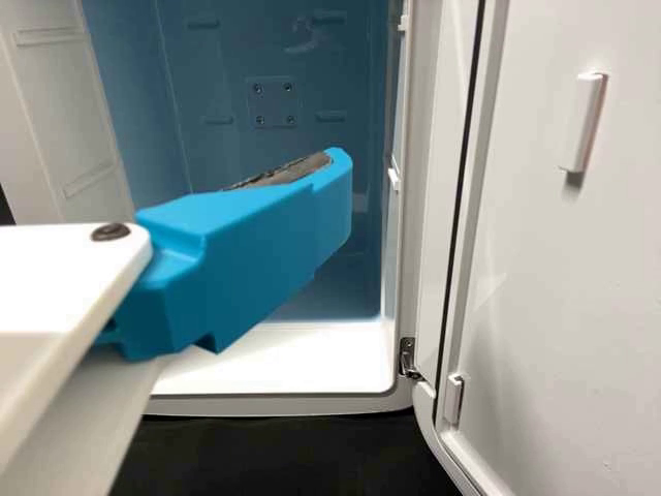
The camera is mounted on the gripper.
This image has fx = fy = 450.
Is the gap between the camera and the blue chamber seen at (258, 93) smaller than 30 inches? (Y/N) Y
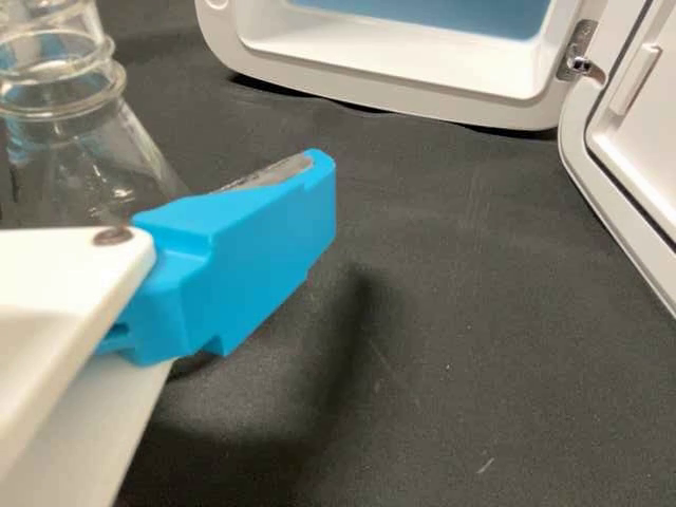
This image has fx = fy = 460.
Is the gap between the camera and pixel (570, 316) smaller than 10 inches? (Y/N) Y
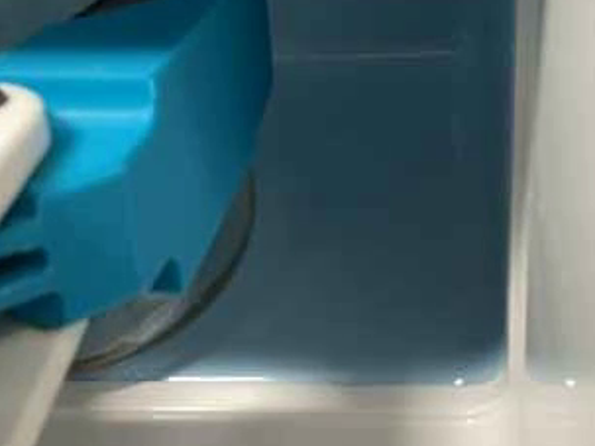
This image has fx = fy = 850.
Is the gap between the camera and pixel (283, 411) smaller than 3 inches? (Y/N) N
